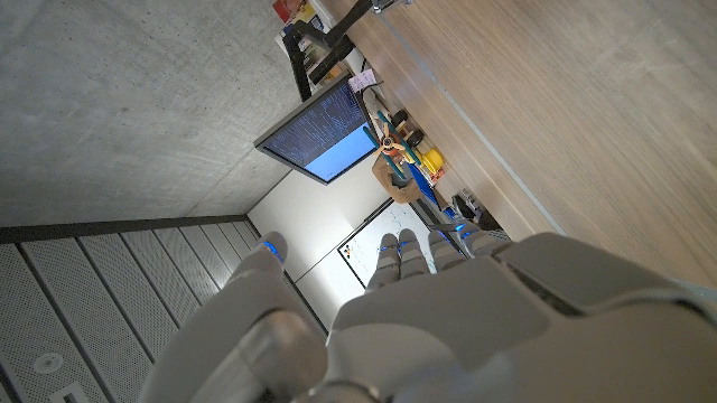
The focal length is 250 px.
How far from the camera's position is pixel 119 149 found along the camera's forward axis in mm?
1150

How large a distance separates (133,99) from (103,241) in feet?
2.686

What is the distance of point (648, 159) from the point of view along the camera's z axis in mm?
199

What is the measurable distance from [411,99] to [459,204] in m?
0.577

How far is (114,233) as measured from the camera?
1.442 meters

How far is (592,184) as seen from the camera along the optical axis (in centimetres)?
27.2

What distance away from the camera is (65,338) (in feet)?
3.326

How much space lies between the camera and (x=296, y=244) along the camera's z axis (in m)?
2.526

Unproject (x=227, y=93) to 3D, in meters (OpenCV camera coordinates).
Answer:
(-0.702, -0.591, 1.323)

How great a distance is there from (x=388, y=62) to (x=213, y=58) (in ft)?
3.139

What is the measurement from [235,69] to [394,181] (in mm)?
1253

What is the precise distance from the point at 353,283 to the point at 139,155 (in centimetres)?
179.9

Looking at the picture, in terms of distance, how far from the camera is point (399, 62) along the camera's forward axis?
0.521 m

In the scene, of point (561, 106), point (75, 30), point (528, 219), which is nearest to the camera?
point (561, 106)

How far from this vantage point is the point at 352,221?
2400 mm

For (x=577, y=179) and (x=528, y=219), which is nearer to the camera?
(x=577, y=179)

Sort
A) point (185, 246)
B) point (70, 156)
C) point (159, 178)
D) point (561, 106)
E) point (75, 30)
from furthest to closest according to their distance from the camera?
1. point (185, 246)
2. point (159, 178)
3. point (70, 156)
4. point (75, 30)
5. point (561, 106)

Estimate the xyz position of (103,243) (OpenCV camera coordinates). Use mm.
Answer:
(-1400, 148, 1357)

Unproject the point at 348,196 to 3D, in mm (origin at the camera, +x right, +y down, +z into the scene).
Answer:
(-104, -157, 2412)

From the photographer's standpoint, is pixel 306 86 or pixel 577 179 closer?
pixel 577 179

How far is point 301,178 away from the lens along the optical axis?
2.525 meters

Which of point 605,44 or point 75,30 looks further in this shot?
point 75,30

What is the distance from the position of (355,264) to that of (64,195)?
176.6cm
